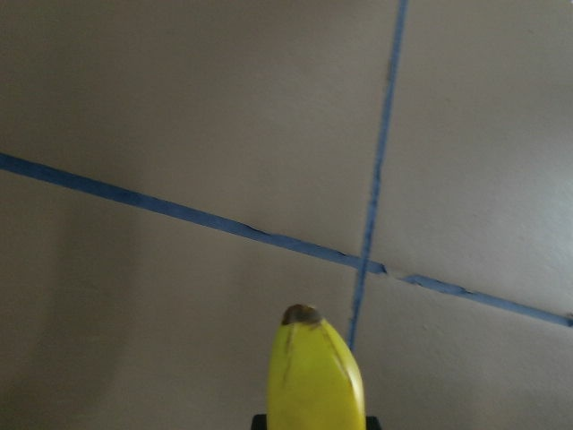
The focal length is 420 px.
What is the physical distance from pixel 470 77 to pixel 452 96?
3.6 centimetres

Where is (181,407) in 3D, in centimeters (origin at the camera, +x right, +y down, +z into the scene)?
(-7.6, 13.6, 29.9)

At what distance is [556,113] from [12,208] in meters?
0.568

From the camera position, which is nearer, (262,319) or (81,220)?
(81,220)

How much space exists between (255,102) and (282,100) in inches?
0.96

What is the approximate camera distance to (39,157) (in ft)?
0.890

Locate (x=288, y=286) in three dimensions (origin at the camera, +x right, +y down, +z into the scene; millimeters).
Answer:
(2, 56, 339)

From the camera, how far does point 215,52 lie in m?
0.326

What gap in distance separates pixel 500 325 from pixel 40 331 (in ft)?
1.383

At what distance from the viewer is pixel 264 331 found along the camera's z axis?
328 mm

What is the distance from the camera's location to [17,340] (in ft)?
0.852

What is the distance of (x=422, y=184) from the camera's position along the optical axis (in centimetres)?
40.6

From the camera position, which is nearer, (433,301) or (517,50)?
(433,301)

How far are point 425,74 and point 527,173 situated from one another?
17.3 centimetres

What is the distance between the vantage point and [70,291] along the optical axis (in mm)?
274

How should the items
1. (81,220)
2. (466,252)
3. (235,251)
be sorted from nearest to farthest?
1. (81,220)
2. (235,251)
3. (466,252)

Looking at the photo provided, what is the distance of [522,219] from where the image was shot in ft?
1.521

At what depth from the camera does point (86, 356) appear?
275 mm

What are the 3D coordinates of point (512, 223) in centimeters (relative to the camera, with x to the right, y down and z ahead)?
(24.7, 0.7, 45.6)

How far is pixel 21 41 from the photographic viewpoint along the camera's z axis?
0.888ft

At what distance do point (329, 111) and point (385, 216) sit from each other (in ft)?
0.354

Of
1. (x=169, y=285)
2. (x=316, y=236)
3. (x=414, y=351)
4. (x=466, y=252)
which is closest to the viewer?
(x=169, y=285)

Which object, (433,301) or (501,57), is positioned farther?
(501,57)
